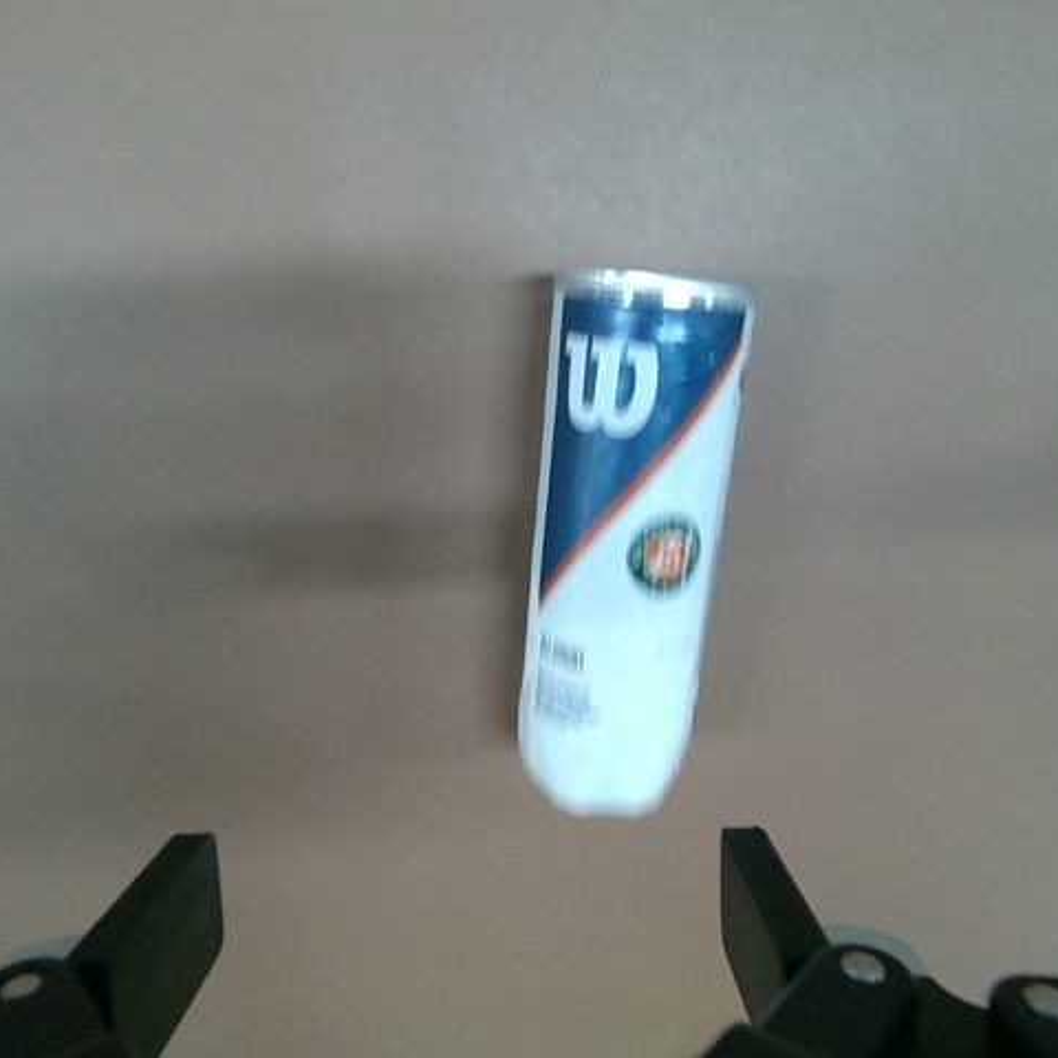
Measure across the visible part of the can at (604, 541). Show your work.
Real size ≈ 6.9 cm
Opposite edges: (535, 536), (715, 551)
Apparent size = √((715 - 535)² + (551 - 536)²) = 181 px
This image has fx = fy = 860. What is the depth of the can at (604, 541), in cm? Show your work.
Depth = focal length × real size / apparent size = 860 × 6.9 / 181 = 32.8 cm
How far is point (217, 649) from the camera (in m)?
0.396
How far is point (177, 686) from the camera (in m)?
0.402
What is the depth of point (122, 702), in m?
0.403
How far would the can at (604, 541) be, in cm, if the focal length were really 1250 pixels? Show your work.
Depth = focal length × real size / apparent size = 1250 × 6.9 / 181 = 47.7 cm
